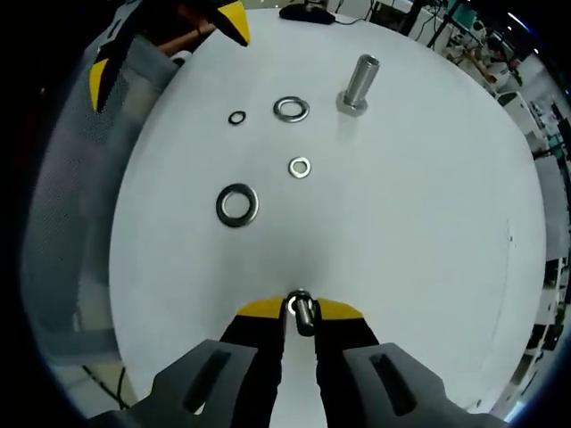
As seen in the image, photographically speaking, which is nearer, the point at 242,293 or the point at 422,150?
the point at 242,293

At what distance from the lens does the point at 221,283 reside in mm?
138

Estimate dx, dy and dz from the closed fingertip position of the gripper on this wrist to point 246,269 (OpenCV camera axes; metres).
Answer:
(-0.039, -0.022, 0.015)

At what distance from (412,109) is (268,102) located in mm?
180

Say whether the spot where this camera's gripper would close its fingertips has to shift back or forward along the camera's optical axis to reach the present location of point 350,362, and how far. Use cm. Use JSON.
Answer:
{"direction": "back", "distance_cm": 7.8}

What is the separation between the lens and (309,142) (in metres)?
0.160

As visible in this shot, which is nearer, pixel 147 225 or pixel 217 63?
pixel 147 225

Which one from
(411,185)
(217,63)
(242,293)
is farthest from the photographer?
(217,63)

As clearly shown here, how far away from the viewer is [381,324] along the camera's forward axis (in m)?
0.135

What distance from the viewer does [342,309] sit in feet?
0.289

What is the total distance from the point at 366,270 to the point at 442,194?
0.125 metres

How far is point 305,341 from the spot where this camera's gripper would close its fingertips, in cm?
4.0

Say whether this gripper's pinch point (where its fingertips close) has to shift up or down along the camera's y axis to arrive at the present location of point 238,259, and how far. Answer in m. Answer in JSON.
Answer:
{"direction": "up", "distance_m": 0.029}

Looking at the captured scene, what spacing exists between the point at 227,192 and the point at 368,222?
11.9 centimetres

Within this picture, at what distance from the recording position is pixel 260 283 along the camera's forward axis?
5.49 inches

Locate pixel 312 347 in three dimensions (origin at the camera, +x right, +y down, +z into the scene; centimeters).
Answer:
(1.7, 10.8, 13.1)

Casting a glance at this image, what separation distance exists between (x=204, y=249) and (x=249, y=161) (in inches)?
3.25

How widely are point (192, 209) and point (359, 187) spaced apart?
145 mm

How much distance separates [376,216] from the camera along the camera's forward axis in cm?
15.1

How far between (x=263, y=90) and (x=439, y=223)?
0.233m

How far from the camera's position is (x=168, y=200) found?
148 millimetres

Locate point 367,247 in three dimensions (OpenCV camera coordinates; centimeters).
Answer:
(6.2, 2.4, 14.6)

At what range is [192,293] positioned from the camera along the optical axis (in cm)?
13.5

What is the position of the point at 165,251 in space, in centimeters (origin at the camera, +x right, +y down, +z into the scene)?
(-11.3, 2.9, 14.0)

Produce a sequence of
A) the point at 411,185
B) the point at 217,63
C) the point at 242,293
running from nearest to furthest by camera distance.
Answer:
the point at 242,293, the point at 411,185, the point at 217,63

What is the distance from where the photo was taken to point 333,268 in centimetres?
14.3

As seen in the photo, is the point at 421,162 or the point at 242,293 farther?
the point at 421,162
